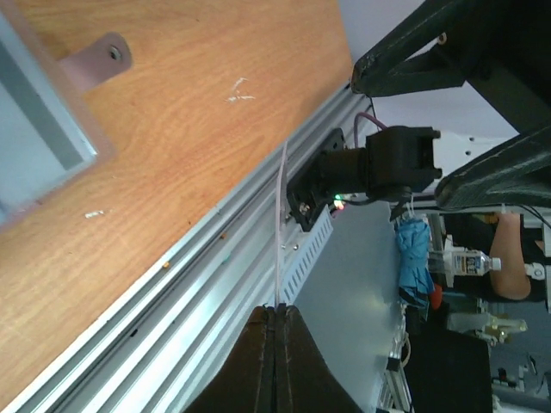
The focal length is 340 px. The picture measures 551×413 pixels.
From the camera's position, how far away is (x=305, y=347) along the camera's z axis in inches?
2.71

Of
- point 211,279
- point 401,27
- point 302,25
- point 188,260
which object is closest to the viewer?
point 401,27

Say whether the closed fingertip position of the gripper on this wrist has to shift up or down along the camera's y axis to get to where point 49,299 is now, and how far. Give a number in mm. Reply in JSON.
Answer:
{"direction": "down", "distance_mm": 22}

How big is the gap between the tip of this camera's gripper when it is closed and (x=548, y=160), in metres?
0.091

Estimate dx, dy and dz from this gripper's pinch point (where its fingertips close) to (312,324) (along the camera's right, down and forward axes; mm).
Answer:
(52, 127, 353)

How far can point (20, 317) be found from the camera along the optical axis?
0.594ft

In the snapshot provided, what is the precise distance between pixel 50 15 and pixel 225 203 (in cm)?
19.0

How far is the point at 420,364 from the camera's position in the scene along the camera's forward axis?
1.287 meters

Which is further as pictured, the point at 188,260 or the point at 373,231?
the point at 373,231

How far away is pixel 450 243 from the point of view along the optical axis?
136.7 cm

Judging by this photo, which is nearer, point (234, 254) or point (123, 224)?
point (123, 224)

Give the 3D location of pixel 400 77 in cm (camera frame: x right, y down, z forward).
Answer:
(5.5, -5.4, 14.4)

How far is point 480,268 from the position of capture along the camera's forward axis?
2.955ft

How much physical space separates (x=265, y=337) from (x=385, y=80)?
4.48 inches

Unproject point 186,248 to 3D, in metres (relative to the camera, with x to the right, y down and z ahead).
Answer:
(-0.072, 0.037, 0.281)

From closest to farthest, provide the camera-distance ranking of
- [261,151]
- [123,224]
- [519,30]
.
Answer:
[519,30] < [123,224] < [261,151]

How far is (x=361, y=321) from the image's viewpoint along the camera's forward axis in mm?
596

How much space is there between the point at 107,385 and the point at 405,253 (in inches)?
28.38

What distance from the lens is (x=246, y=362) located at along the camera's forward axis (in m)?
0.063

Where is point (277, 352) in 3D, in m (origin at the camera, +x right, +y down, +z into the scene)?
(0.001, 0.031, 0.071)

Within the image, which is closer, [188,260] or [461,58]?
[461,58]

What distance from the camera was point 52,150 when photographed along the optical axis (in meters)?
0.192

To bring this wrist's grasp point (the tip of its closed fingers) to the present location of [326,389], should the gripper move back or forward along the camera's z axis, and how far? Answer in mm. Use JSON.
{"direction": "back", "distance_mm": 40}

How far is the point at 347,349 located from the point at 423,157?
330 mm

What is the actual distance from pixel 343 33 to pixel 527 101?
1.741ft

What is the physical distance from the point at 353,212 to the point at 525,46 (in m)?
0.451

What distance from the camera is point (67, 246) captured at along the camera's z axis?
0.203 metres
